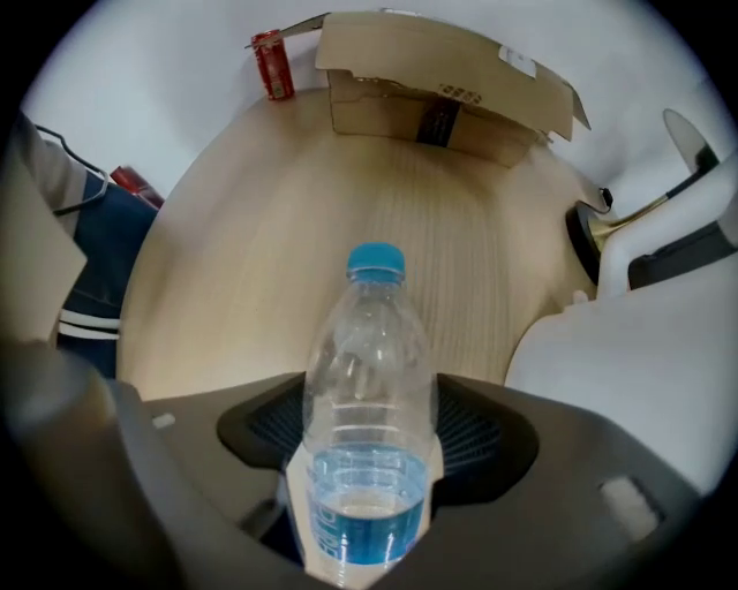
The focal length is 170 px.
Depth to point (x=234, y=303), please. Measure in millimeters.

152 millimeters

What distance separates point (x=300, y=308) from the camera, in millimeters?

148 millimeters

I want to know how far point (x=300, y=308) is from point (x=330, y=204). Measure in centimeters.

11.4 centimeters

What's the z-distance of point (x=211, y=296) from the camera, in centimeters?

15.5 centimeters

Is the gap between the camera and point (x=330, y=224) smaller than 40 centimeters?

yes

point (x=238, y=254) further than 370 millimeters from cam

no

